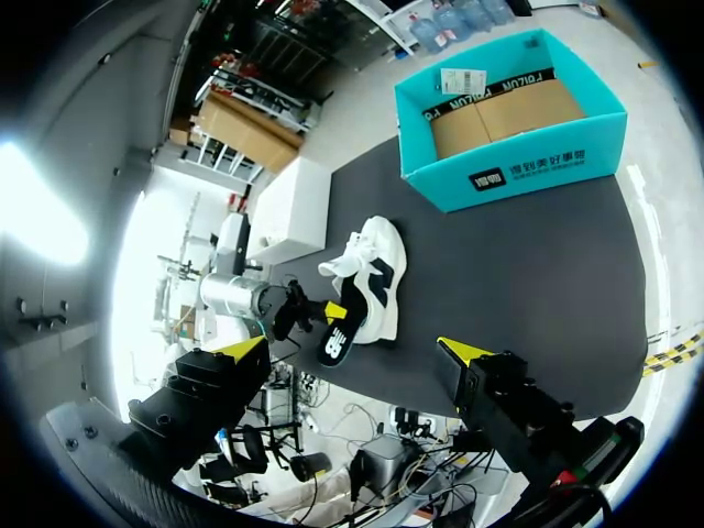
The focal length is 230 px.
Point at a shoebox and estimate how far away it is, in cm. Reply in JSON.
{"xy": [531, 153], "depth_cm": 23.3}
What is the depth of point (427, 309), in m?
0.440
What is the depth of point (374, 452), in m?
0.860
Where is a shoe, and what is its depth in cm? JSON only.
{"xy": [372, 259], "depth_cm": 48.3}
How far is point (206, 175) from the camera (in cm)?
420.3
